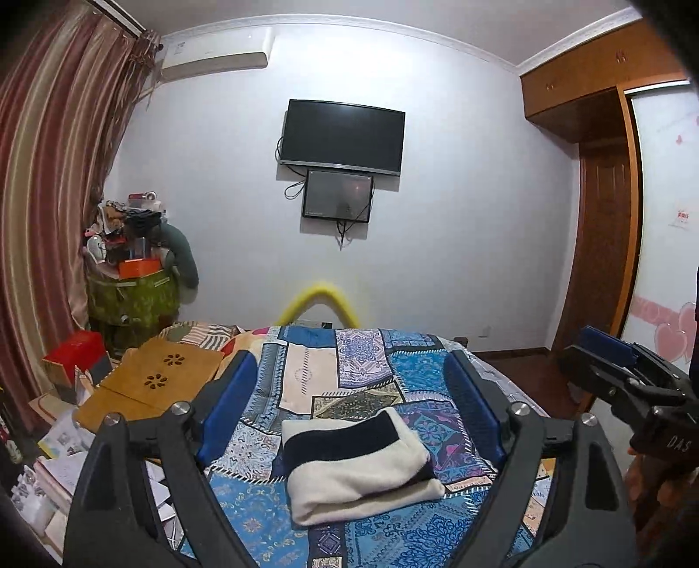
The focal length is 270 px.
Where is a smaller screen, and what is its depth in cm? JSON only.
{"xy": [339, 197], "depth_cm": 151.8}
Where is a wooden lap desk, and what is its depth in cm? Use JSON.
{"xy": [153, 380], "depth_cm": 60.4}
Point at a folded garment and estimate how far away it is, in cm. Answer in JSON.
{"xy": [356, 463], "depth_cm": 31.7}
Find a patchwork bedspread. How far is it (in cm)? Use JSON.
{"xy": [262, 503], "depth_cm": 31.0}
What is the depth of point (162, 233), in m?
1.293
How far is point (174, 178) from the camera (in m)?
1.445
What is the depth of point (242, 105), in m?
1.388
